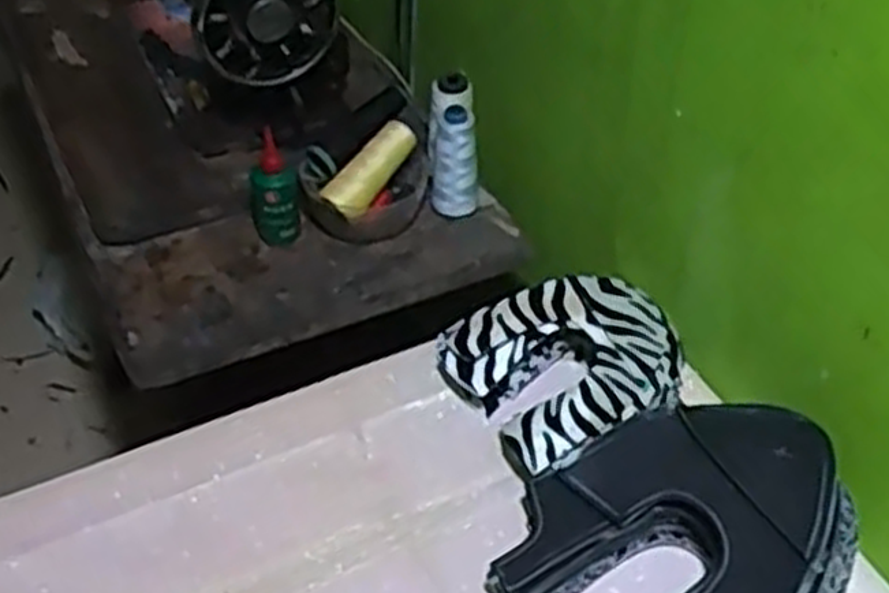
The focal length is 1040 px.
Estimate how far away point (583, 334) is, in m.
0.805
